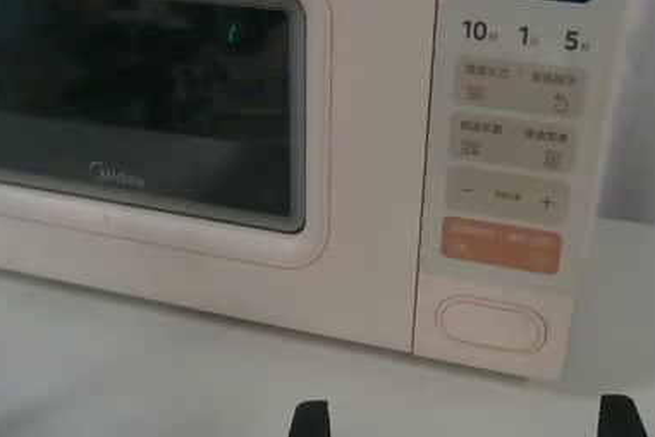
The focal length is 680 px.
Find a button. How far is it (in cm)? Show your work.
Pixel: (480, 322)
Opposite edges: (438, 315), (545, 333)
Size in pixels = sqrt((545 - 438)**2 + (333 - 315)**2) = 109 px
Real size ~ 5.6 cm
Depth = focal length * real size / size in pixels = 680 * 5.6 / 109 = 34.9 cm
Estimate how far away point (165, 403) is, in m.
0.34
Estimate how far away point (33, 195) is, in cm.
39.7
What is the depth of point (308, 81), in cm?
33.1
